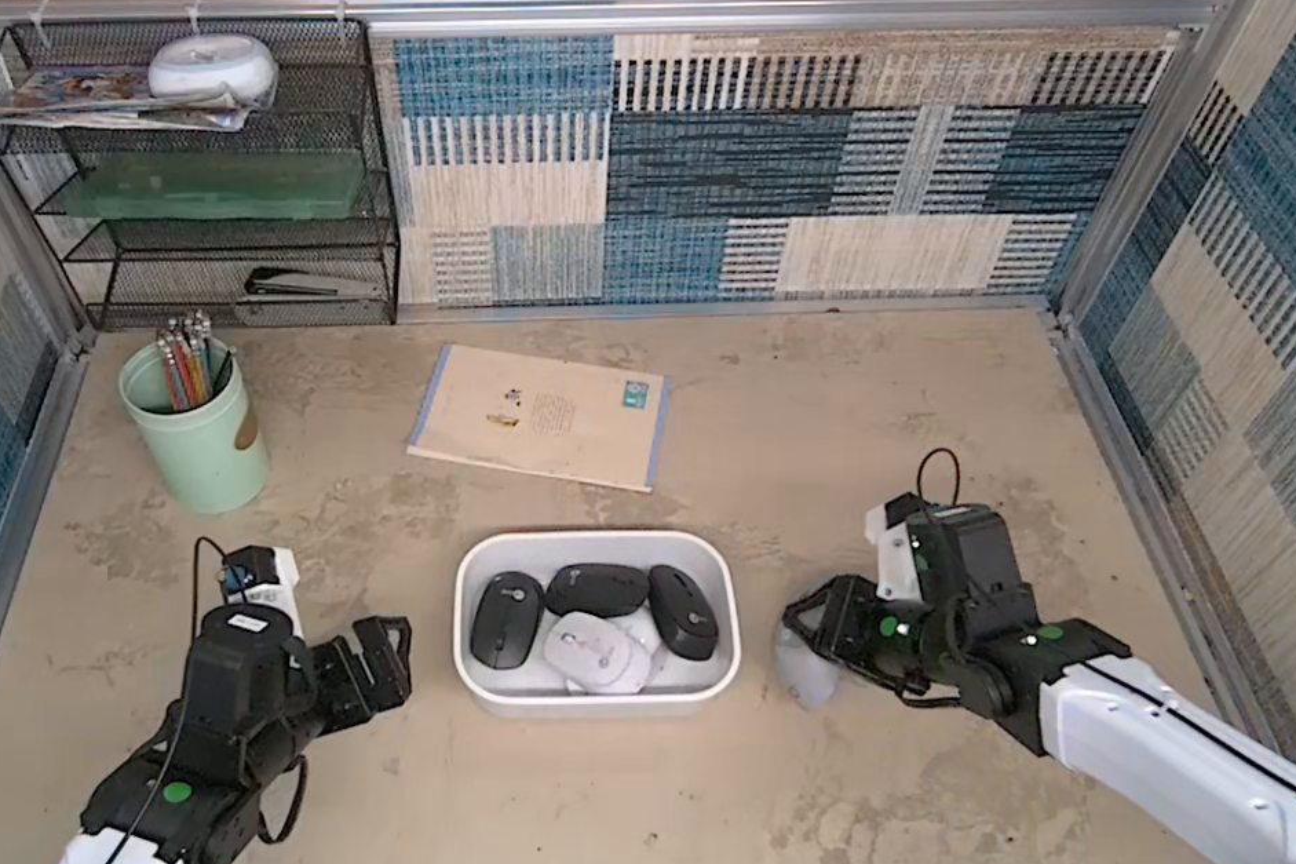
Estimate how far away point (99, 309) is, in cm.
113.6
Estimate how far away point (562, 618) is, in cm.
94.5
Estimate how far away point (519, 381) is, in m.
1.163
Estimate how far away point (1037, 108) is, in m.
1.073
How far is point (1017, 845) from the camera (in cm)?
85.3
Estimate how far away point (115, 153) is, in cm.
109.0
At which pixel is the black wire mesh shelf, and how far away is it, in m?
(284, 217), 0.949 m
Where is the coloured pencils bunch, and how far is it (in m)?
(193, 365), 0.975 m
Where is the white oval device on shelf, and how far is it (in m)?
(243, 68), 0.896 m
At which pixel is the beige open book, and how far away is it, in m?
(485, 408), 1.129 m
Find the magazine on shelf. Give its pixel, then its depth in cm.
(99, 97), 93.4 cm
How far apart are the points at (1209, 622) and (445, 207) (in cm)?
88.6
